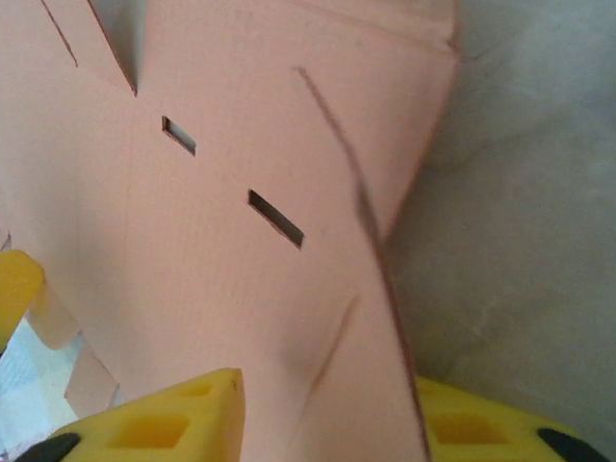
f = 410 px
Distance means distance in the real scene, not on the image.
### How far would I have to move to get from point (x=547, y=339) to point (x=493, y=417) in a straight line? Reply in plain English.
As the crow flies, point (x=547, y=339) to point (x=493, y=417) is 1.6cm.

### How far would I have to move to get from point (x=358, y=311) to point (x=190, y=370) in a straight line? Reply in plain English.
As the crow flies, point (x=358, y=311) to point (x=190, y=370) is 8.9cm.

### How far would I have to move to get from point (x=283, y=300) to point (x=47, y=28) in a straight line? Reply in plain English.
As the crow flies, point (x=283, y=300) to point (x=47, y=28) is 14.9cm.

